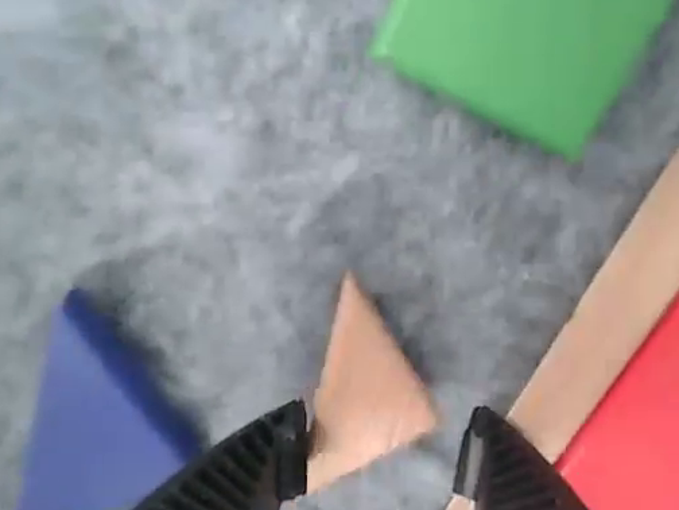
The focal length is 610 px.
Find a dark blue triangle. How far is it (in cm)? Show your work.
Location: (111, 439)
Endpoints: (37, 411), (197, 443)
Span in pixels = sqrt((197 - 37)**2 + (443 - 411)**2) = 163 px
Physical span ~ 3.1 cm
Distance = focal length * physical span / span in pixels = 610 * 3.1 / 163 = 11.6 cm
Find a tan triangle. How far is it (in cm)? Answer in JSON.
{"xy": [373, 405], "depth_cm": 11.7}
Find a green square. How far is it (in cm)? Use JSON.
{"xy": [538, 66], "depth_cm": 8.7}
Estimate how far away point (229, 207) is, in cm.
10.6
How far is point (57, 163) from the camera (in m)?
0.102
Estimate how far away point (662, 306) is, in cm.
10.7
